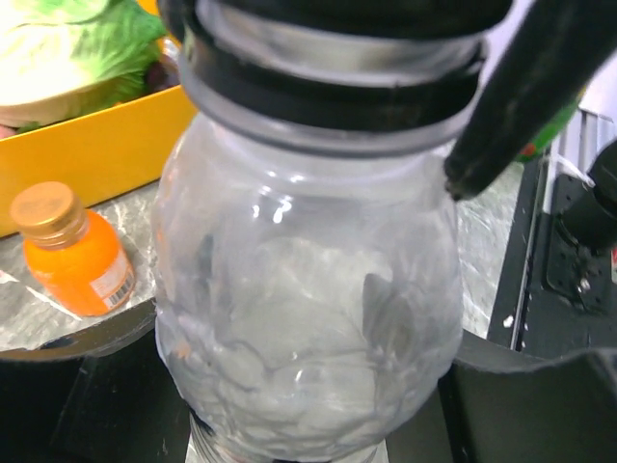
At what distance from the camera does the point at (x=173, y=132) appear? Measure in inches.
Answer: 15 inches
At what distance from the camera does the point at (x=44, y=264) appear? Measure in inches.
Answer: 10 inches
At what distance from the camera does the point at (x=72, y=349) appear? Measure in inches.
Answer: 3 inches
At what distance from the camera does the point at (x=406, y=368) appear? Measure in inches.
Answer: 3 inches
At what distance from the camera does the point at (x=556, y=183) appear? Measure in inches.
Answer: 20 inches
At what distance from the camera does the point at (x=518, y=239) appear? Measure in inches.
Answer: 18 inches
